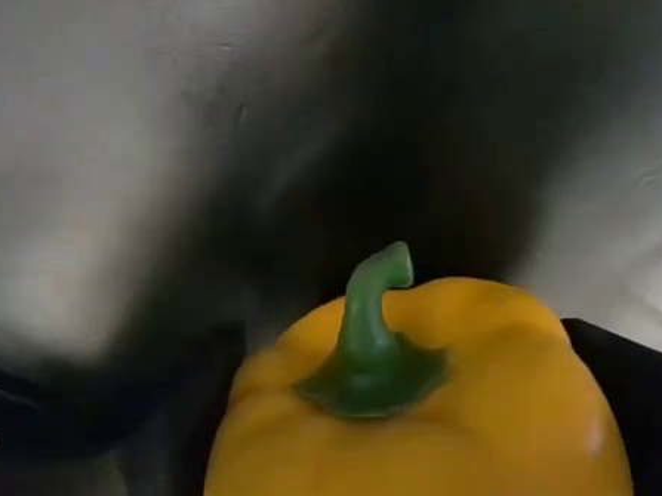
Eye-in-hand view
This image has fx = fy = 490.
Q: The pepper located at (431, 428) closer than 3 inches to the fingertips?
(A) Yes
(B) No
A: (A) Yes
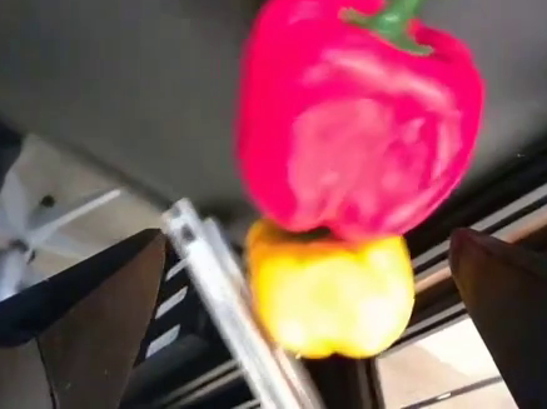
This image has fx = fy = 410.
Q: The pepper located at (362, 84) closer than 0.96 inches to the fingertips?
(A) Yes
(B) No
A: (B) No
